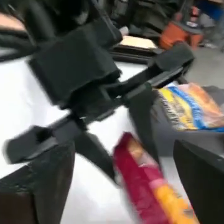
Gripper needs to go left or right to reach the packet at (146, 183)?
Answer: right
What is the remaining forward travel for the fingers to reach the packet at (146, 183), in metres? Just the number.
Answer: 0.013
